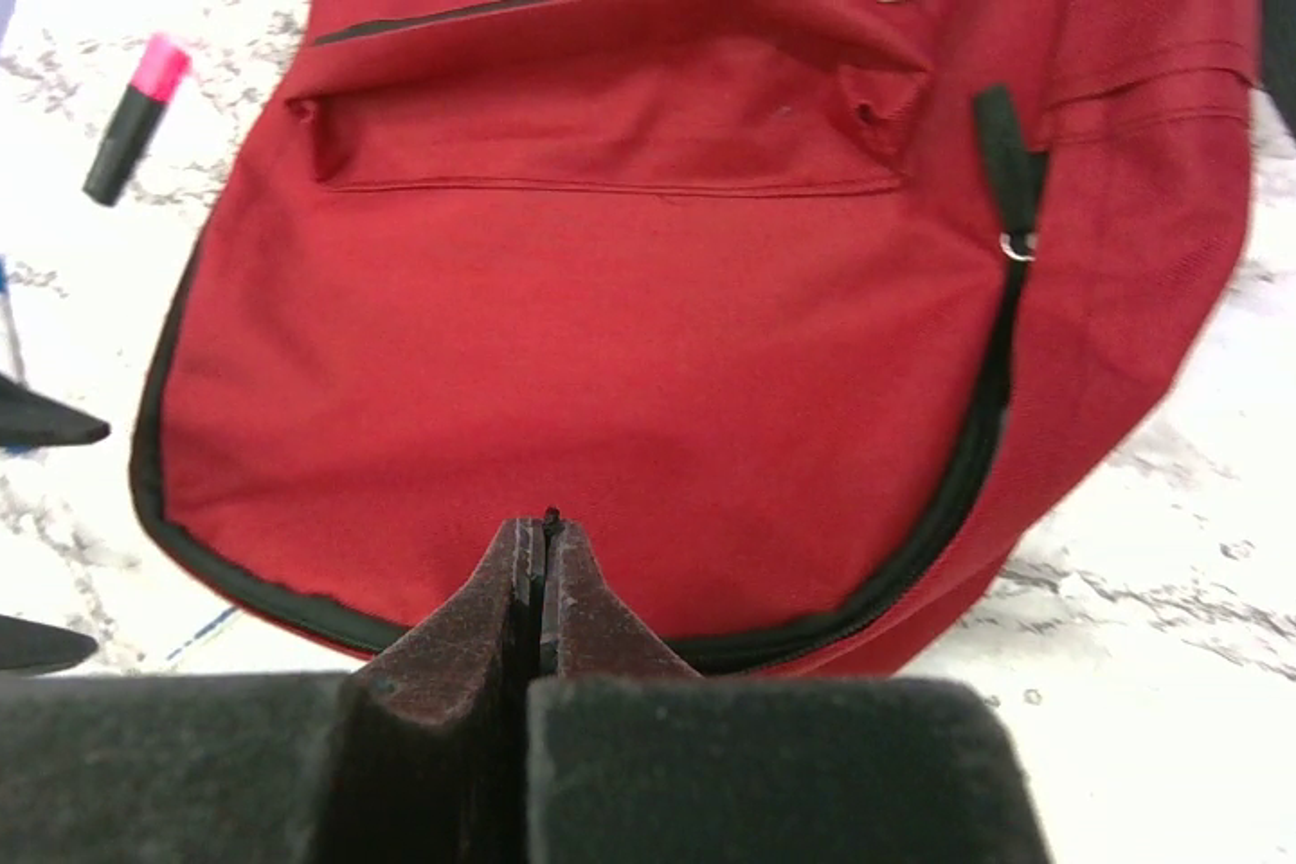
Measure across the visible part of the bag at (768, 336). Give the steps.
Physical size ≈ 33.5 cm
Edges: (162, 336), (1196, 336)
Size in pixels = 1196 - 162 = 1034 px
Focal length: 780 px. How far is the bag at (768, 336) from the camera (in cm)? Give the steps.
Depth = focal length × physical size / size in pixels = 780 × 33.5 / 1034 = 25.3 cm
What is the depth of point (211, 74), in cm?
45.2
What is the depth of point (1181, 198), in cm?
20.2
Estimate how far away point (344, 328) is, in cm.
28.2
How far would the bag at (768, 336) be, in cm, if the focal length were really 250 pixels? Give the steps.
Depth = focal length × physical size / size in pixels = 250 × 33.5 / 1034 = 8.1 cm
